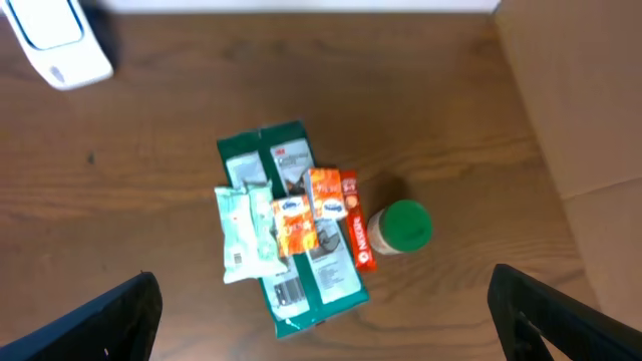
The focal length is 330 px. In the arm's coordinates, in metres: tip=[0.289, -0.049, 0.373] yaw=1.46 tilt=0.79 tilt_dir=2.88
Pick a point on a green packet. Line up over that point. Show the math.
Green packet: at (313, 290)
Where the gripper would land: (280, 296)
Offset right in the image ≈ 0.045 m
Offset up in the image ≈ 0.007 m
Image right, in the arm's axes = (cos(yaw), sin(yaw)) = (cos(1.46), sin(1.46)) = (0.111, 0.994)
Image up, in the arm's axes = (-sin(yaw), cos(yaw)) = (-0.994, 0.111)
Move = offset right × image right + offset up × image up = 0.045 × (0.111, 0.994) + 0.007 × (-0.994, 0.111) = (-0.002, 0.046) m
New position = tip + move = (0.289, -0.049) + (-0.002, 0.046) = (0.287, -0.003) m
Length of the move = √((-0.002)² + 0.046²) = 0.046 m
Lined up to begin with (within 0.02 m)? 0.046 ≥ 0.02, so no
